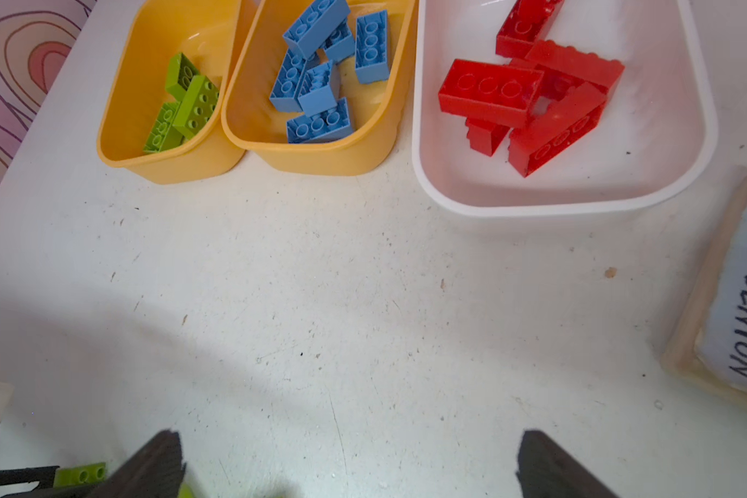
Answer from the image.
To land on the small red lego @ (490, 91), should the blue brick @ (324, 15) move up or down on screen? -> Down.
The gripper stays where it is. In which sideways direction in the picture should the white plastic tub @ (645, 153) be moved to line up with it? -> Left.
Vertically in the image, from the white plastic tub @ (645, 153) to the blue brick @ (324, 15): up or down? -> Up.
Which direction, right or left, would a robot push the white plastic tub @ (645, 153) to get it to the small red lego @ (490, 91)? -> Left.
